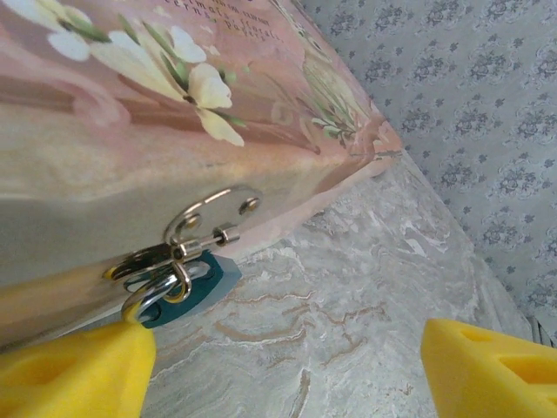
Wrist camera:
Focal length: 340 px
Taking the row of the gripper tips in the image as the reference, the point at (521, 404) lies below it.
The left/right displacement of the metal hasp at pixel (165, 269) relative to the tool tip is 2.7 cm left.
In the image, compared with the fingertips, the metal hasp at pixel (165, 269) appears higher.
